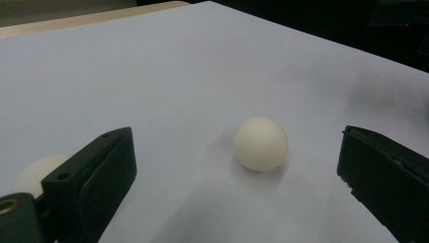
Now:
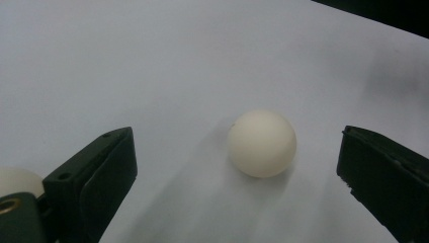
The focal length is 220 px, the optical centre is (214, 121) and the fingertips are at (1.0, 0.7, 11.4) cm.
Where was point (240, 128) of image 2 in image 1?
[244, 130]
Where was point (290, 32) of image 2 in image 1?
[284, 59]
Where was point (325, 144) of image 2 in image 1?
[315, 148]
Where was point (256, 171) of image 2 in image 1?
[257, 164]
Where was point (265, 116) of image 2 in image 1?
[265, 121]
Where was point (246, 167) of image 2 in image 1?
[249, 161]
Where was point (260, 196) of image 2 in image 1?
[261, 188]
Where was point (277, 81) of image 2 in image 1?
[273, 98]
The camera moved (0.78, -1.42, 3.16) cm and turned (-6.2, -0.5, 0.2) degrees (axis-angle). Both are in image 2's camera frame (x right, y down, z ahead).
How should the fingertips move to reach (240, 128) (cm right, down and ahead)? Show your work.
Same point in image 1: (244, 130)
Lens distortion: small
Corrected for the turn = (244, 130) rotated by (6.2, 0.5, -0.2) degrees = (246, 106)
Shift in y = 106 − 128 = -22 px
Pixels from centre = 106 − 121 = -15 px
Depth = (focal length × move down − pixels from centre × move ahead) / shift = (220 × (-1.42) − (-15) × 3.16) / (-22) = (-312.4 − (-47.4)) / (-22) = -265 / (-22) = 12.0 cm
Right of the camera = (x − centre x) × depth / focal length = (240 − 214) × 12.0 / 220 = 1.4 cm
Down from the camera = (y − centre y) × depth / focal length = (128 − 121) × 12.0 / 220 = 0.4 cm
Offset = (right, down, depth) − fingertips = (1.4, 0.4, 12.0) − (1.0, 0.7, 11.4) = (0.4, -0.3, 0.6) cm
Would the fingertips close on that exact spot? maybe
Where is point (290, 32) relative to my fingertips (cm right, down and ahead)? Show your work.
Same point in image 1: (284, 59)
Lens distortion: small
Corrected for the turn = (284, 59) rotated by (6.2, 0.5, -0.2) degrees = (289, 32)
Shift in x = 289 − 290 = -1 px, too small to triangulate
Estimated depth ≈ 28.4 cm
Right of the camera = (x − centre x) × depth / focal length = (290 − 214) × 28.4 / 220 = 9.8 cm
Down from the camera = (y − centre y) × depth / focal length = (32 − 121) × 28.4 / 220 = -11.5 cm
Offset = (right, down, depth) − fingertips = (9.8, -11.5, 28.4) − (1.0, 0.7, 11.4) = (8.8, -12.2, 17.0) cm
Would the fingertips close on that exact spot? no
